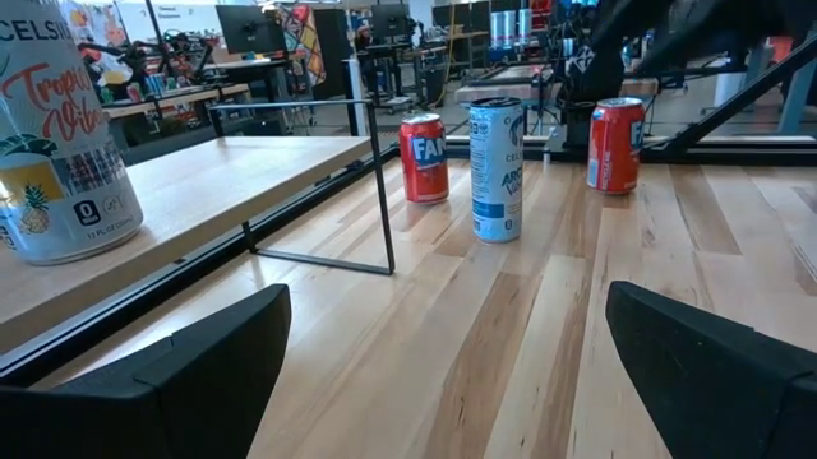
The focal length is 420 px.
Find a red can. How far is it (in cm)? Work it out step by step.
Pixel: (617, 125)
Endpoints: (611, 193), (619, 98)
Apparent size = √((619 − 611)² + (193 − 98)²) = 95 px
Real size ≈ 12.7 cm
Distance = focal length × real size / apparent size = 420 × 12.7 / 95 = 56.1 cm
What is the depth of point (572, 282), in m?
0.396
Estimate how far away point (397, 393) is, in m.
0.294
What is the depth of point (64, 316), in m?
0.172
